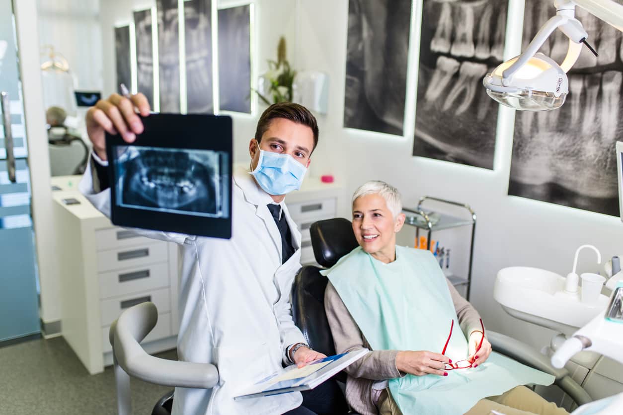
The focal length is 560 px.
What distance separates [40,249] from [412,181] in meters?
2.15

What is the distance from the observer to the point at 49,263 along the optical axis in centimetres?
324

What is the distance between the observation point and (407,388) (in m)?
1.70

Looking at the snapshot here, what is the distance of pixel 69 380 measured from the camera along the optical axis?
9.36 feet

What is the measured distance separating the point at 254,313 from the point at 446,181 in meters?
1.75

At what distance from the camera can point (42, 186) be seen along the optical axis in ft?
10.2

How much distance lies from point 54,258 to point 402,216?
2.21m

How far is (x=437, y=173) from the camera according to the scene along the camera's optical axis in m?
3.05

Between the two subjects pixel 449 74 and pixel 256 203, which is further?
pixel 449 74

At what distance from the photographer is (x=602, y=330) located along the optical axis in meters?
1.23

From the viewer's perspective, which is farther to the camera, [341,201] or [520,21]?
[341,201]

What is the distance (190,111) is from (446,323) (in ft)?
7.93

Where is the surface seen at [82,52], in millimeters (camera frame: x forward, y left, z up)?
(3146, 1286, 870)

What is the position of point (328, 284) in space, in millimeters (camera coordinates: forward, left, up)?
(1930, -57, -266)

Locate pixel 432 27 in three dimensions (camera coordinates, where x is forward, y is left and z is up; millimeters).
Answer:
(2953, -637, 950)

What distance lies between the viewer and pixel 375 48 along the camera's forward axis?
10.8 ft

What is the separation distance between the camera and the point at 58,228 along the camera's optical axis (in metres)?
3.17

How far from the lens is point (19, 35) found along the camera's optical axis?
9.62 ft

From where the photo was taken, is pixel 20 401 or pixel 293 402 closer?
pixel 293 402

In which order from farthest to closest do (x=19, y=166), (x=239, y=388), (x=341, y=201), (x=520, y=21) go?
(x=341, y=201) → (x=19, y=166) → (x=520, y=21) → (x=239, y=388)

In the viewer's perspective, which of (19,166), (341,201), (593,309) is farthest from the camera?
(341,201)

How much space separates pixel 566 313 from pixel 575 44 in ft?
2.81

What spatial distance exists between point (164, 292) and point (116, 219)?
219cm
